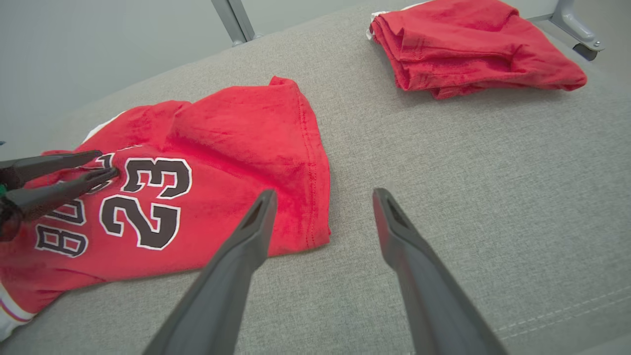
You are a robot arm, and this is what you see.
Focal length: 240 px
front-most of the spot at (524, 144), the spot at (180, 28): spot at (524, 144)
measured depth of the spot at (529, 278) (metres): 0.158
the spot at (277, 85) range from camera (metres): 0.257
